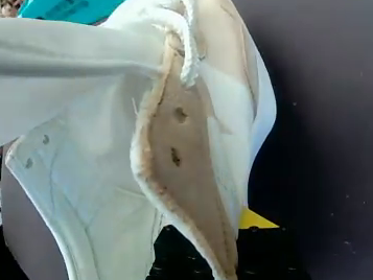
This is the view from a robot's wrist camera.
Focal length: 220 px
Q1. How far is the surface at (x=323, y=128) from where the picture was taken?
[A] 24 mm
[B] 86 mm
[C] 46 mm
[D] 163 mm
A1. D

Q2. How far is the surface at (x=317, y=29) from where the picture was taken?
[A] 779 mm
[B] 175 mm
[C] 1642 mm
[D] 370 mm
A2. B

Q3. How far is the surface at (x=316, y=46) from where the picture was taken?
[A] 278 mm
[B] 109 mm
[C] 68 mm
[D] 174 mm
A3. D

